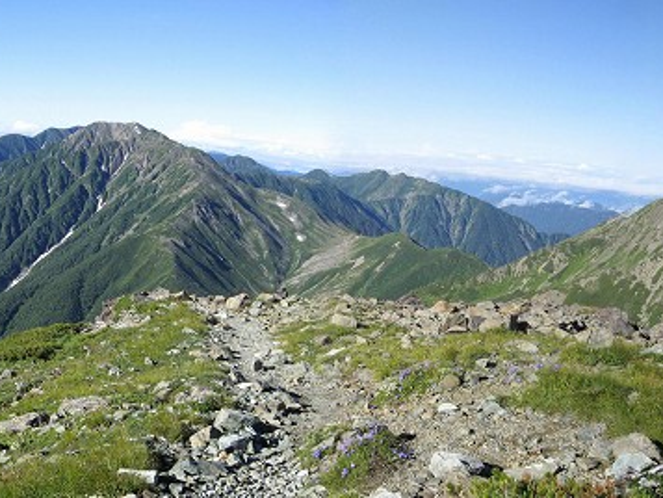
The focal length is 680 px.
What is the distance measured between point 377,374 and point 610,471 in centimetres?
1276

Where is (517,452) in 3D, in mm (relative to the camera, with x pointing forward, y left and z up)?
(16646, -4583, -5021)

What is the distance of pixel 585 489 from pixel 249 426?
1037 centimetres

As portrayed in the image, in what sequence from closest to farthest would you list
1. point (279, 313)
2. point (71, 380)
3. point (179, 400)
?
point (179, 400), point (71, 380), point (279, 313)

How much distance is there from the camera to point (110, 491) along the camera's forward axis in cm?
1555

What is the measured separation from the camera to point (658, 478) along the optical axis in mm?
13121

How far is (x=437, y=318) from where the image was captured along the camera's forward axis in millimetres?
41549

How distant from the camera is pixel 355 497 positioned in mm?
14520

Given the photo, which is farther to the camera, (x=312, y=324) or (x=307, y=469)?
(x=312, y=324)

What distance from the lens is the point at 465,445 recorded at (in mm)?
17358

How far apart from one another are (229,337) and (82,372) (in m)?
11.2

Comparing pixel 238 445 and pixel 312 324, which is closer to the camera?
pixel 238 445

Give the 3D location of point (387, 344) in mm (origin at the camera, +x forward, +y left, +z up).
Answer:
(32862, -2706, -4638)

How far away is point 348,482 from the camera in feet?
50.8

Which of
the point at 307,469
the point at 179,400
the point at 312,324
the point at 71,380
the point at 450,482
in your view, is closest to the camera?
the point at 450,482

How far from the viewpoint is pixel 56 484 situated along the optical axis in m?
16.0

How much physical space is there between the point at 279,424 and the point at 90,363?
17.5 meters

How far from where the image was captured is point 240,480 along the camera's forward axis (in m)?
16.7

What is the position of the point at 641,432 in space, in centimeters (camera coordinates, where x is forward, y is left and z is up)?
(1666, -771, -455)

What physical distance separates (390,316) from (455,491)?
30.6m

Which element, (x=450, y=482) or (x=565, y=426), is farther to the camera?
(x=565, y=426)

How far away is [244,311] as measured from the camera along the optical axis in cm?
5405

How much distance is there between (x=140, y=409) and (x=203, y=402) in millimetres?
2236
